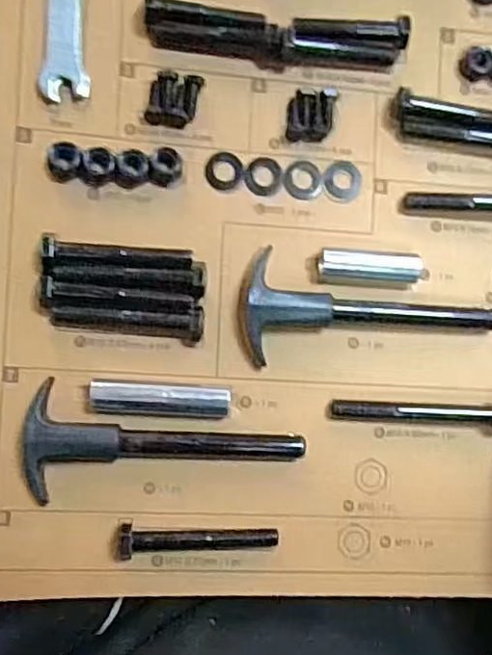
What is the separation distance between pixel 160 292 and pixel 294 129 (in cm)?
11.0

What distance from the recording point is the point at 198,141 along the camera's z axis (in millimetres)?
333

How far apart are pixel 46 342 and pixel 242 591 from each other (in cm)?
15.6

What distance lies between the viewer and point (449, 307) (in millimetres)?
330

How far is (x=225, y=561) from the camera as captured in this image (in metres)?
0.301

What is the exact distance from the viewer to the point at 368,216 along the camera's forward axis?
1.102ft

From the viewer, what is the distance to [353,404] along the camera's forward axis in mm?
318

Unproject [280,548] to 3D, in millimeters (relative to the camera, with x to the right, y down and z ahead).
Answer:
(17, 111, 304)

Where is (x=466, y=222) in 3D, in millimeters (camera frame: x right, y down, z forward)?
(118, -54, 339)

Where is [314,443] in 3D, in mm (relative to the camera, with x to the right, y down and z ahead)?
(35, 60, 313)

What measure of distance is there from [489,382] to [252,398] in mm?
126

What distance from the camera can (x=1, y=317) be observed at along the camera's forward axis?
0.311 metres

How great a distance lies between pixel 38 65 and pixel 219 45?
3.51 inches

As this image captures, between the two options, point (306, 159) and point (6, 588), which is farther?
point (306, 159)

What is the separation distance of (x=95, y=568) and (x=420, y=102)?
286mm

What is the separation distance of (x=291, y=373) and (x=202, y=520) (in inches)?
3.39

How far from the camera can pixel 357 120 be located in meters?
0.341

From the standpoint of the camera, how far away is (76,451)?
294 millimetres

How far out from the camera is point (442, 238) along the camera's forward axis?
13.22 inches

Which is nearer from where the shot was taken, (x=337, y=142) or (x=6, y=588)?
(x=6, y=588)

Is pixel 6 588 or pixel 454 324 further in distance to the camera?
pixel 454 324
